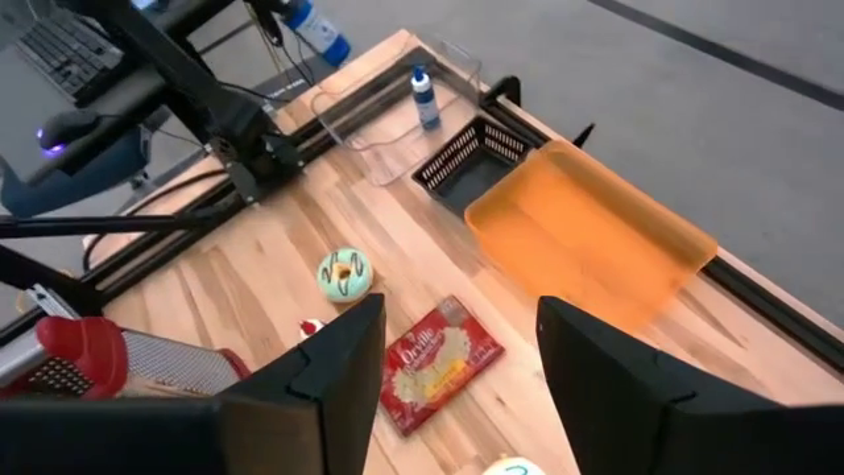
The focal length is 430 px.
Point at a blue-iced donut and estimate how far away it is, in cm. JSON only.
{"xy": [344, 272], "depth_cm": 62.7}
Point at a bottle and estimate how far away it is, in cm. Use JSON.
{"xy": [420, 81], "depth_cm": 67.6}
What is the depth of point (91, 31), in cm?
101.6
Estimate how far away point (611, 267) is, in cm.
56.8
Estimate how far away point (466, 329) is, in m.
0.553
